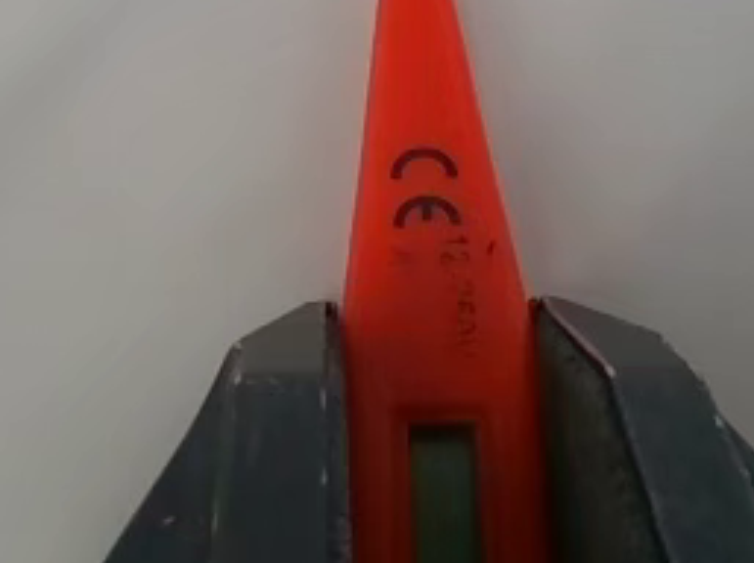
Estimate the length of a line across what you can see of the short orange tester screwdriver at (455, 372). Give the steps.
Real span ≈ 1.4 cm
Endpoints: (349, 375), (536, 371)
Apparent span = √((536 - 349)² + (375 - 371)²) = 187 px
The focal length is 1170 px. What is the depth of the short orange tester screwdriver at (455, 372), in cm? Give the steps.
Distance = focal length × real span / apparent span = 1170 × 1.4 / 187 = 8.8 cm
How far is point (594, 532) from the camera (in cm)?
7.5
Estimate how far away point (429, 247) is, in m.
0.092
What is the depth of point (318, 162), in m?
0.107
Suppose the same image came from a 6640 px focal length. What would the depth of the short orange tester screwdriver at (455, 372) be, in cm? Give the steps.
Distance = focal length × real span / apparent span = 6640 × 1.4 / 187 = 49.7 cm
